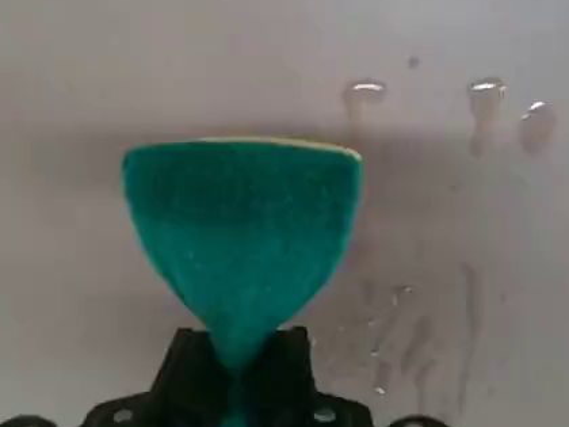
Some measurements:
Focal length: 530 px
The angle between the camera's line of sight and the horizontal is 71 degrees.
